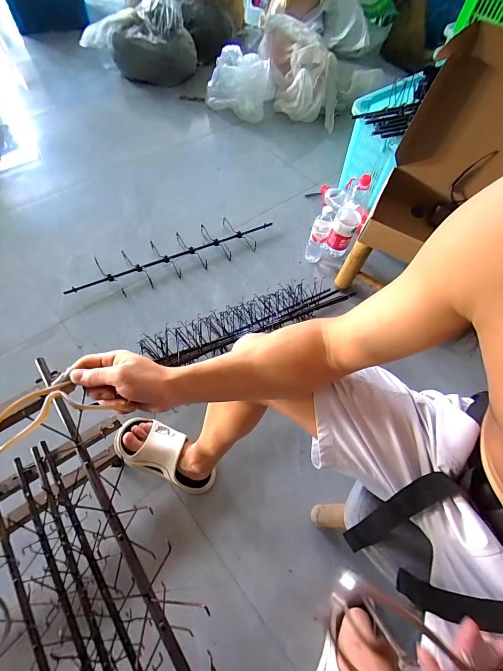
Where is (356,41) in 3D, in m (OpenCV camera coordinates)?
(0.601, -1.677, 1.763)

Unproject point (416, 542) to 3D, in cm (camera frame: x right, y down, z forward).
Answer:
(24.4, 30.7, 45.8)

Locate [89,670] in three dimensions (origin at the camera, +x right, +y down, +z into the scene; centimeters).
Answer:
(-21.8, 45.2, 41.7)

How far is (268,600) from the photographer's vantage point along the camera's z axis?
61.5cm

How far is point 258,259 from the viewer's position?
1024mm

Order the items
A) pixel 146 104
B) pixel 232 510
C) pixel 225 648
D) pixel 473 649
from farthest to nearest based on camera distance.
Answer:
pixel 146 104
pixel 232 510
pixel 225 648
pixel 473 649

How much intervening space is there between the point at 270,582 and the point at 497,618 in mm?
431

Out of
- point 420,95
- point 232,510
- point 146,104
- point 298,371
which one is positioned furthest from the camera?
point 146,104

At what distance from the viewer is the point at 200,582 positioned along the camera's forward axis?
615mm

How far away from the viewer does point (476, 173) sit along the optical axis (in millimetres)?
790

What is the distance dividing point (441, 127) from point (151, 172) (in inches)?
36.40

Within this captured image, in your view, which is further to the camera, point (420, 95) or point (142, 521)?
point (420, 95)

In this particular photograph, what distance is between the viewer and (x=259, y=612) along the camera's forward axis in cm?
60.2

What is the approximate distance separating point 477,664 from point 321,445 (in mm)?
244

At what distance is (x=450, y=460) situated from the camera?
1.275 feet

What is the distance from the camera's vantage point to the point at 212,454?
604 mm

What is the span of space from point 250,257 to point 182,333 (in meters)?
0.38

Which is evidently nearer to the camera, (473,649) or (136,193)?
(473,649)

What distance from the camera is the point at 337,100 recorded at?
1.39 meters

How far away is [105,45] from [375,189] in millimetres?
1408

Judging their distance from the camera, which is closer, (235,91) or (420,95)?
(420,95)

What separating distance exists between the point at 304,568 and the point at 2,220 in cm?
130.7

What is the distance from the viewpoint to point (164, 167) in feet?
3.76
